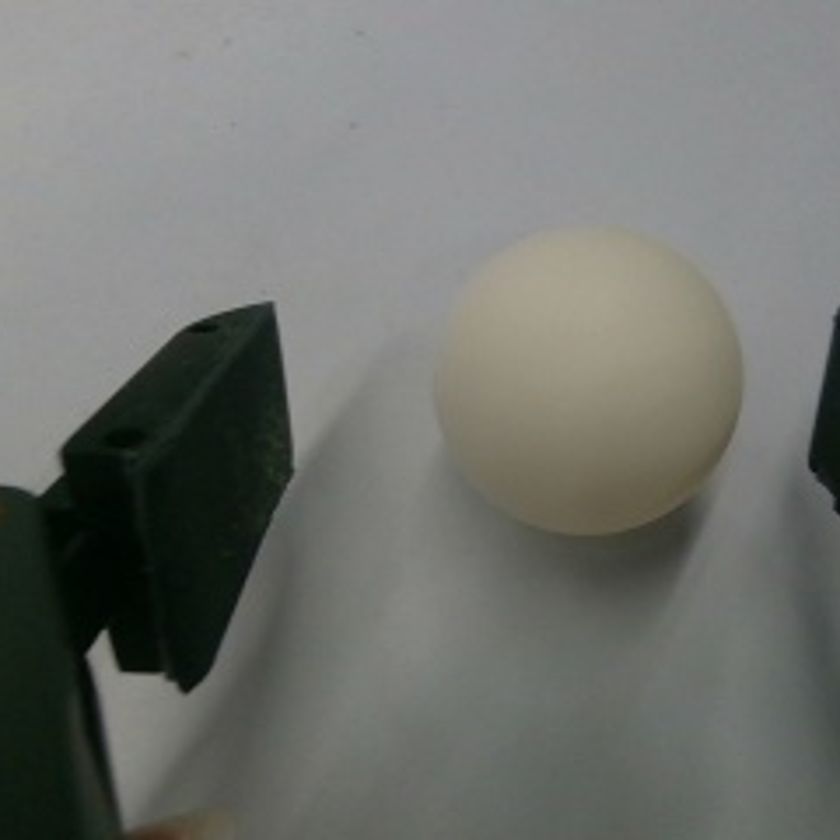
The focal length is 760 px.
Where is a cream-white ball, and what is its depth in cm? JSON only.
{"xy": [593, 383], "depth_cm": 8.3}
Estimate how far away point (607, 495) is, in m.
0.089
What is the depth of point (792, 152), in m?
0.152
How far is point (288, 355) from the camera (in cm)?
12.2
